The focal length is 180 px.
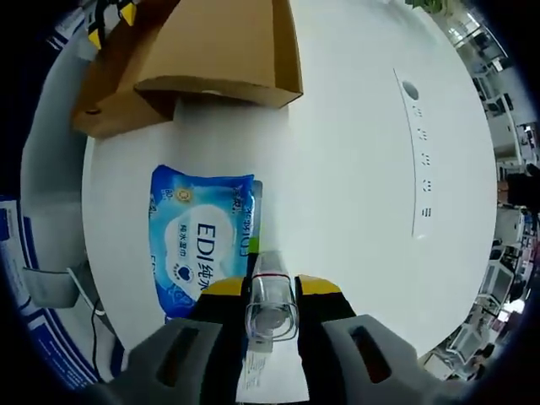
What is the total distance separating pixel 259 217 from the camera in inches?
7.55

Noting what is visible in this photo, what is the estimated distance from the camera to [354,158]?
197 mm

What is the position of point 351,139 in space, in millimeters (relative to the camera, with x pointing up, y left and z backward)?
(74, -100, -196)

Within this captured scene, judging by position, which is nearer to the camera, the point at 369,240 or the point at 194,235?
the point at 194,235

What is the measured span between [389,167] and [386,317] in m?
0.249

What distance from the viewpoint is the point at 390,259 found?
20.2cm

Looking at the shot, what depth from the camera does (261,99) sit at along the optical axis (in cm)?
16.2

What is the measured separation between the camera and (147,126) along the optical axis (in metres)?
0.188

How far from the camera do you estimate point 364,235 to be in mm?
199

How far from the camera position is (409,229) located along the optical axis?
202 mm

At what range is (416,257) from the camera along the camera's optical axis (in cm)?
20.4

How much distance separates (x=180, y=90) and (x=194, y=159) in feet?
0.285

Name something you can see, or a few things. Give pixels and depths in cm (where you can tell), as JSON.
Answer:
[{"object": "blue wipes pack", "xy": [201, 240], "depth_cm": 15.7}, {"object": "white counter", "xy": [354, 169], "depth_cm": 19.7}, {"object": "open box", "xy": [211, 51]}, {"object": "clear tube", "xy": [272, 295]}]

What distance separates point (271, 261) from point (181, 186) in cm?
10.6

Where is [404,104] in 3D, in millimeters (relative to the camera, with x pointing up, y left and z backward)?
(156, -218, -197)

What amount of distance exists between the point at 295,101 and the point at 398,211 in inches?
7.90

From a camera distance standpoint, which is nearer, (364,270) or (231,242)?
(231,242)

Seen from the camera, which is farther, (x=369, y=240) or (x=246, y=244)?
(x=369, y=240)
